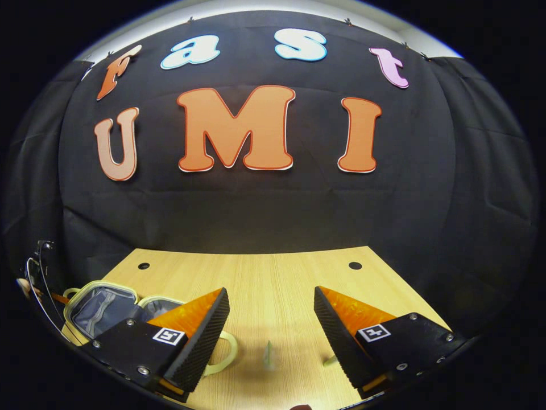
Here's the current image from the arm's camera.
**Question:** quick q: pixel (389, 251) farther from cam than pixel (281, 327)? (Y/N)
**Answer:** Y

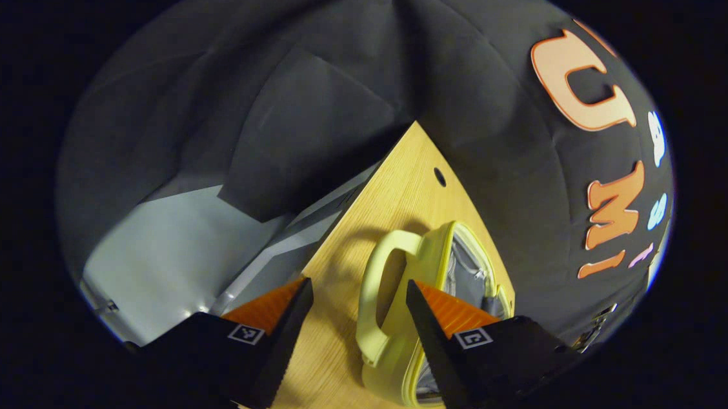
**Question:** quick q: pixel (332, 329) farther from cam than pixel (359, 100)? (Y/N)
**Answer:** N

